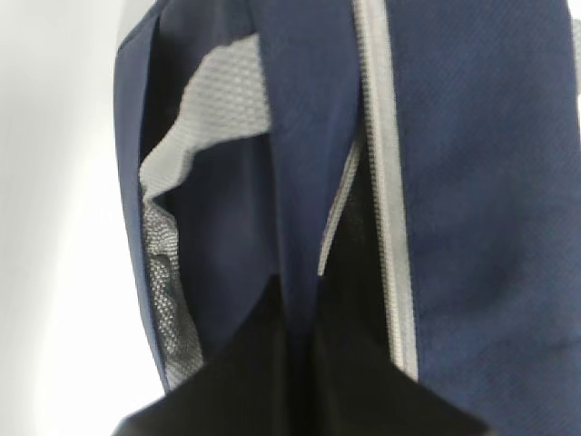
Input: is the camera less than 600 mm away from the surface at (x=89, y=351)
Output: yes
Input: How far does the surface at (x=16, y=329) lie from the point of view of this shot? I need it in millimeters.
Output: Looks like 299 mm.
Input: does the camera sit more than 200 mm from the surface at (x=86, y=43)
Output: yes
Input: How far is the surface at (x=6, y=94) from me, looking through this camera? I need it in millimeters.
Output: Around 290 mm.
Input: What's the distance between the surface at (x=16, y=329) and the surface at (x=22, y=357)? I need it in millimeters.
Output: Just about 19 mm.
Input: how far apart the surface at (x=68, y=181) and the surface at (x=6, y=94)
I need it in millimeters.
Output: My estimate is 66 mm.
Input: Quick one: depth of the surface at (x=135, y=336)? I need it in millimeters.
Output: It's about 315 mm away.
